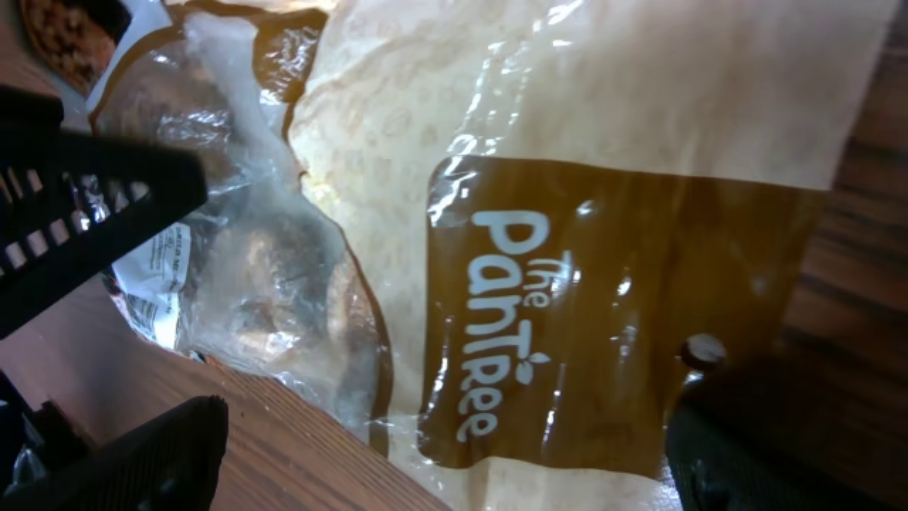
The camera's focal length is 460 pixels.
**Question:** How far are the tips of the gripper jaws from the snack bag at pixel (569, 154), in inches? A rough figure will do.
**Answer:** 2 in, roughly.

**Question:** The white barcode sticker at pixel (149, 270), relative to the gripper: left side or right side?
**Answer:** Left, that's it.

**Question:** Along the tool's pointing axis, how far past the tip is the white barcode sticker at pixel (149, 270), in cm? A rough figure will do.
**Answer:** That'd be 6 cm.

